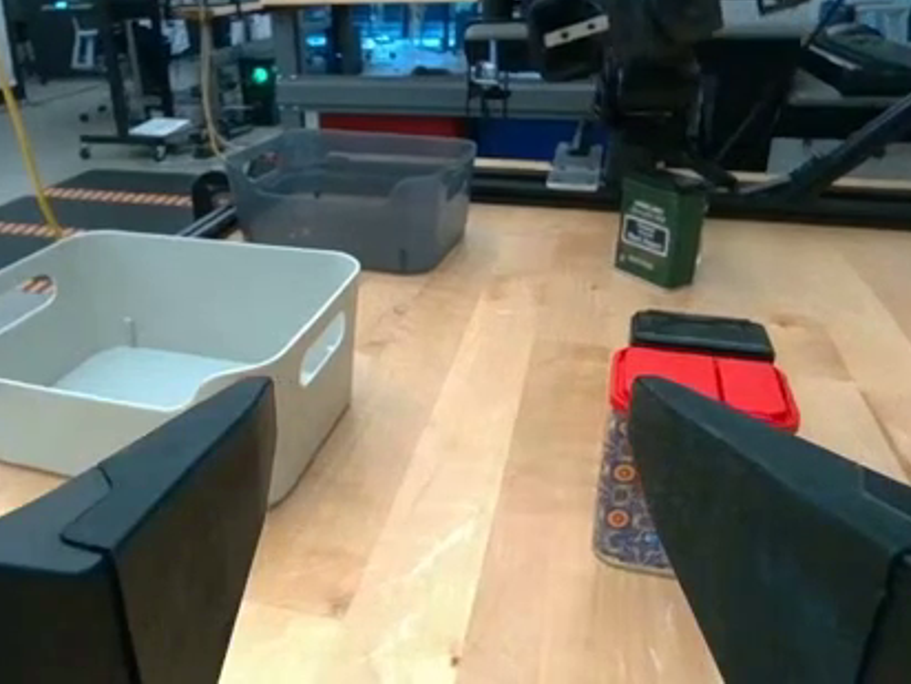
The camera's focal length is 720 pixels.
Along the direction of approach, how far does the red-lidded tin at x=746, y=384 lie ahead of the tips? 146 millimetres
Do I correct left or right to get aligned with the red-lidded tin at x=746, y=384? right
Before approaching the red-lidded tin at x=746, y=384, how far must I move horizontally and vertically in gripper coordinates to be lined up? right: 127 millimetres, then down: 69 millimetres
